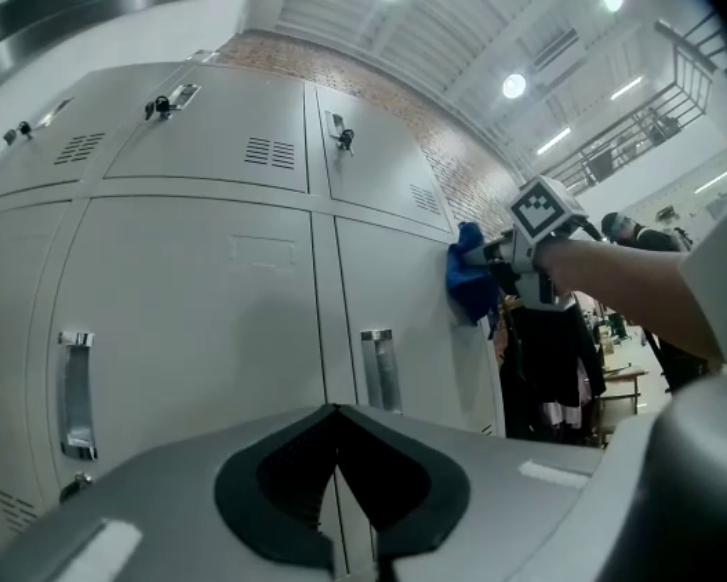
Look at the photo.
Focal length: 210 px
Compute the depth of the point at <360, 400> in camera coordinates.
18.9 centimeters.

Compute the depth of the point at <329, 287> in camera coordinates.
21.6 centimeters.

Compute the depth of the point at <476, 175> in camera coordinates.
258.2 centimeters.

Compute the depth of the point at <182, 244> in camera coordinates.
15.2 centimeters.

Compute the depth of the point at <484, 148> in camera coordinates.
357.1 centimeters.

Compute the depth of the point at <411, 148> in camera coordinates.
47.7 centimeters.

